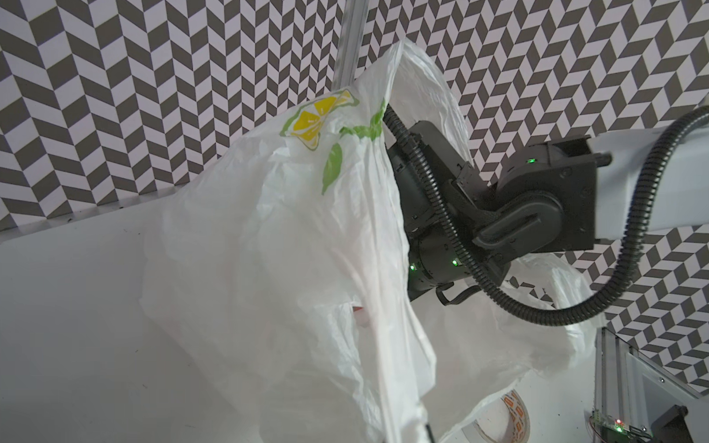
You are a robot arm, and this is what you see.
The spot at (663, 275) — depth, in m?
about 0.469 m

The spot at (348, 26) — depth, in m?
about 0.622 m

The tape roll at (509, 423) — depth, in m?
about 0.342 m

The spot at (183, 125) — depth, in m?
about 0.493 m

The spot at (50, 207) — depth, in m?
about 0.423 m

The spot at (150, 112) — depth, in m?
about 0.455 m

